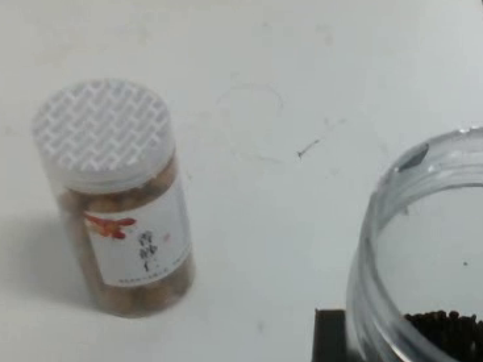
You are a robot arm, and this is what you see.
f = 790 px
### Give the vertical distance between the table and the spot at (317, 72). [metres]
0.000 m

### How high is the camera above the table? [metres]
0.381 m

